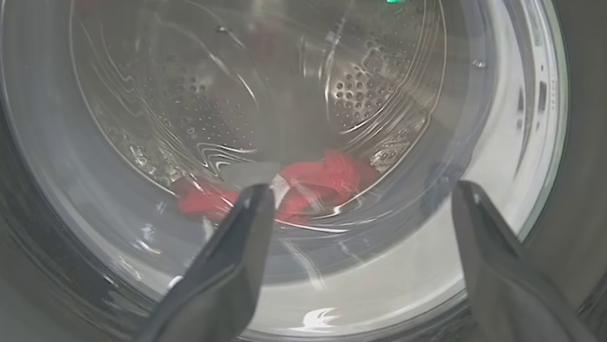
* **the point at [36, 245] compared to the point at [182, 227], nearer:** the point at [36, 245]
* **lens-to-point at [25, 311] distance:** 32 centimetres
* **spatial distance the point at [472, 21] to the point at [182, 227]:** 27 centimetres
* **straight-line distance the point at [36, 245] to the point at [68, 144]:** 7 centimetres
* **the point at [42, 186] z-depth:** 32 centimetres
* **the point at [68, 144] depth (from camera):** 33 centimetres
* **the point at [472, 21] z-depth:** 29 centimetres
